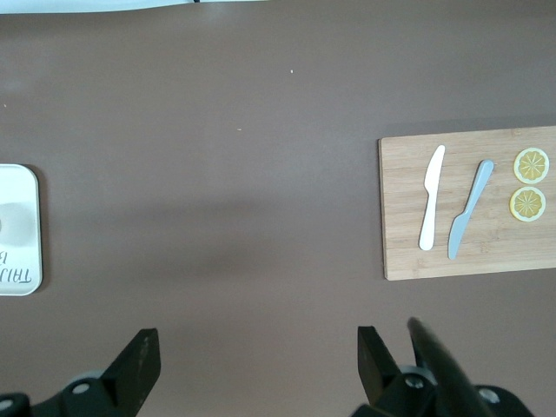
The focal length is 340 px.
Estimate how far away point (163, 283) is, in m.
0.572
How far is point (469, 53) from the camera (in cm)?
54.5
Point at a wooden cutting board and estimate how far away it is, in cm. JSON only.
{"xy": [499, 243], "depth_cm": 56.2}
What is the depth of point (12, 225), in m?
0.557
